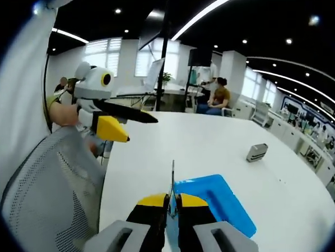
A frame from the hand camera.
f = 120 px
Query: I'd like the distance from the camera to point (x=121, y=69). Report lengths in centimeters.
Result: 358.1
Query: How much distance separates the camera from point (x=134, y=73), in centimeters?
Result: 373.6
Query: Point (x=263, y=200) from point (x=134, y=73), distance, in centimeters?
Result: 431.2
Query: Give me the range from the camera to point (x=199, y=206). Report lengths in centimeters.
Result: 7.1
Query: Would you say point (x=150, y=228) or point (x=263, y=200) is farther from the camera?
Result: point (x=263, y=200)
